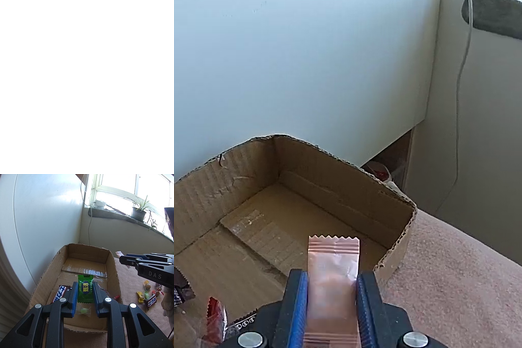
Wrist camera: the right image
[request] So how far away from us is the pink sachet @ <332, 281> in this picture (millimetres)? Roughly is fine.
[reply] The depth is 117 mm.
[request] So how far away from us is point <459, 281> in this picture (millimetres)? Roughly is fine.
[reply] The depth is 240 mm.
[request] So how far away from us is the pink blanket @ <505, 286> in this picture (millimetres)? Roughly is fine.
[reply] The depth is 234 mm.
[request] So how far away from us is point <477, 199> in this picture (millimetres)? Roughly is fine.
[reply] The depth is 667 mm.
